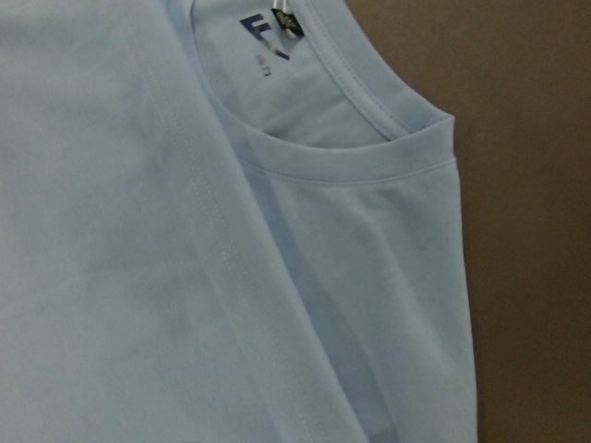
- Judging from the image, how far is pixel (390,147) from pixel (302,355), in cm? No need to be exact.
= 10
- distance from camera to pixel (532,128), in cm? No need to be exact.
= 19
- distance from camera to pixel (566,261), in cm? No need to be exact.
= 18
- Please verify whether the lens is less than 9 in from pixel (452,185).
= yes
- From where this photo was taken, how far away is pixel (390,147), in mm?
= 196
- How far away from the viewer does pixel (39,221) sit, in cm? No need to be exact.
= 23
